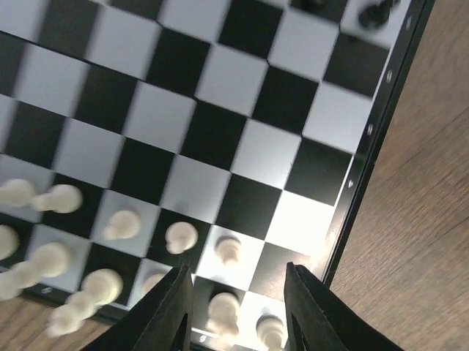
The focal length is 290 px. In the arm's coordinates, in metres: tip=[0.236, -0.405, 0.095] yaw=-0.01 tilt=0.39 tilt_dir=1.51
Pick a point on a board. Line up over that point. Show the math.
Board: pixel (212, 132)
Spot straight below the gripper: (236, 233)
Error right in the picture ≈ -0.013 m
Error up in the picture ≈ 0.058 m
Picture right, in the arm's axes = (cos(yaw), sin(yaw)) = (cos(-0.01), sin(-0.01)) = (1.000, -0.010)
Picture up, in the arm's axes = (-sin(yaw), cos(yaw)) = (0.010, 1.000)
Move = error right × picture right + error up × picture up = -0.013 × (1.000, -0.010) + 0.058 × (0.010, 1.000) = (-0.012, 0.058) m
New position = tip + move = (0.236, -0.405) + (-0.012, 0.058) = (0.224, -0.347) m
Length of the move = √((-0.012)² + 0.058²) = 0.059 m
Lined up before moving (within 0.02 m)? 0.059 ≥ 0.02, so no
